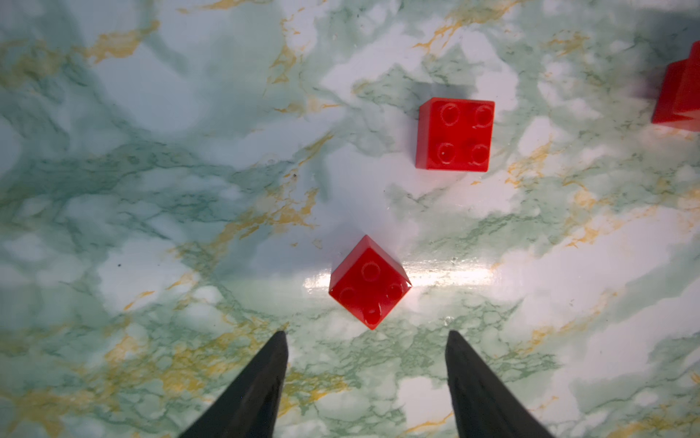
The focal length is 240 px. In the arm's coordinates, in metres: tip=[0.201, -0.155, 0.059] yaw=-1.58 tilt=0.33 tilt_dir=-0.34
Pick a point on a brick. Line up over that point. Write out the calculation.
Brick: at (370, 283)
Where the gripper would land: (355, 304)
Offset right in the image ≈ 0.007 m
Offset up in the image ≈ 0.009 m
Image right, in the arm's axes = (cos(yaw), sin(yaw)) = (cos(-1.58), sin(-1.58)) = (-0.009, -1.000)
Image up, in the arm's axes = (-sin(yaw), cos(yaw)) = (1.000, -0.009)
Move = offset right × image right + offset up × image up = 0.007 × (-0.009, -1.000) + 0.009 × (1.000, -0.009) = (0.009, -0.007) m
Goal = tip + move = (0.201, -0.155) + (0.009, -0.007) = (0.210, -0.162) m
Distance to move = √(0.009² + (-0.007)²) = 0.011 m
Lined up before moving (within 0.02 m)? 0.011 < 0.02, so yes
